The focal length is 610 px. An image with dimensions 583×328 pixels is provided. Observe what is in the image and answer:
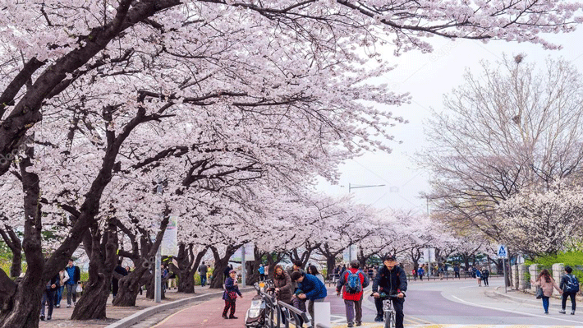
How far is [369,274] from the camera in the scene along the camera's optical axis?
5219cm

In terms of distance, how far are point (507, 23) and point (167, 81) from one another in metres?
8.34

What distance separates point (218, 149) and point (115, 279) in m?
12.8

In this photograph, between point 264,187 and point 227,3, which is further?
point 264,187

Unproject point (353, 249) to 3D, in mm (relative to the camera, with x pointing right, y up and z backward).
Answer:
(5715, -7872, -55875)

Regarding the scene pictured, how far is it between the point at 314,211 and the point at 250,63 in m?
35.3

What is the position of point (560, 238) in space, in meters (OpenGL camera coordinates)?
(13.51, -3.75, -30.45)

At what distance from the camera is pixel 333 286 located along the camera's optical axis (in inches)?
2109

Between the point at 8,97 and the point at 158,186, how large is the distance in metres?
12.5

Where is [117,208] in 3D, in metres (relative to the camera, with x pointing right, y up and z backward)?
(-5.28, -1.34, -18.33)

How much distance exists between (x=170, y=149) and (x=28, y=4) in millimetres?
7442

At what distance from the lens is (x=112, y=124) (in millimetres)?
13922

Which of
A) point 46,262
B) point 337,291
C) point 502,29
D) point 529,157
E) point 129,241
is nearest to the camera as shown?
point 502,29

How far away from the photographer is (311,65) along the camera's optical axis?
12133 mm

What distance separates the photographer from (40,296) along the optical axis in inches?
476

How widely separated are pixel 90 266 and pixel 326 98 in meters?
10.3

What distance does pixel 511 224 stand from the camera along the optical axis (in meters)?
32.1

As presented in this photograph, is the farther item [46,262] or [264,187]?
[264,187]

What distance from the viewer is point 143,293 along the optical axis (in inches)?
1549

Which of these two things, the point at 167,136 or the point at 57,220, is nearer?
the point at 167,136

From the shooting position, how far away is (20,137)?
918cm

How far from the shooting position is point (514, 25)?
319 inches

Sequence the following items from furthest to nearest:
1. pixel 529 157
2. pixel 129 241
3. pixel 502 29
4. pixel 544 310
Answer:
pixel 129 241, pixel 529 157, pixel 544 310, pixel 502 29
